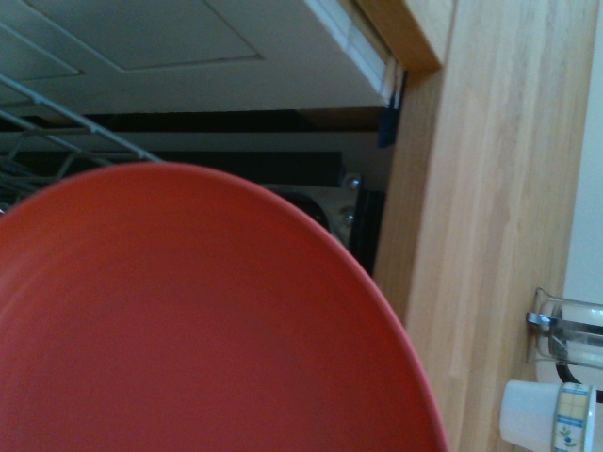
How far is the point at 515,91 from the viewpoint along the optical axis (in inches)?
20.17

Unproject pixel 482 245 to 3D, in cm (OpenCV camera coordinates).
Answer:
(14.4, 2.0, 45.9)

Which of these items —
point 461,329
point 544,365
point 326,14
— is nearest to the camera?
point 326,14

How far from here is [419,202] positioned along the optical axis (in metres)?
0.349

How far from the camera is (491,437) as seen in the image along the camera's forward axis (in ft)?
1.748

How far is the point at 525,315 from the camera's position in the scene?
0.624 metres

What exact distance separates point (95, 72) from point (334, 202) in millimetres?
205

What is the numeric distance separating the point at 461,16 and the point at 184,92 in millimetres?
205

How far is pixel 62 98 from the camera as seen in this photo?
1.673 feet

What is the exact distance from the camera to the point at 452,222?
0.392 meters

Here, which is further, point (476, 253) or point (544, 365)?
point (544, 365)

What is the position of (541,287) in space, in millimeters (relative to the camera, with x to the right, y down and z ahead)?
(286, 80, 691)

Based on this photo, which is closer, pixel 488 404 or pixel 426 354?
pixel 426 354

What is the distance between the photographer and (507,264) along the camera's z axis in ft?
1.759

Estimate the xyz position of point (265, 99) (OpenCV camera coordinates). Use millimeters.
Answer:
(-27, -88, 411)

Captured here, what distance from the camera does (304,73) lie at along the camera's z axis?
35.8 cm

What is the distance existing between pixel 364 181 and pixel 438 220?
0.070m

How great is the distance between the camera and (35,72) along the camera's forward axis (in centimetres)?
46.3

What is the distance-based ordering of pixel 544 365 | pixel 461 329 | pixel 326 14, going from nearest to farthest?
pixel 326 14 < pixel 461 329 < pixel 544 365

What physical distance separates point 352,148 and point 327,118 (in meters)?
0.030

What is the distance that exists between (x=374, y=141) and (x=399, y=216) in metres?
0.086

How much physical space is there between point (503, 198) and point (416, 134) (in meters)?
0.179

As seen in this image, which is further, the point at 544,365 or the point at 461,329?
the point at 544,365
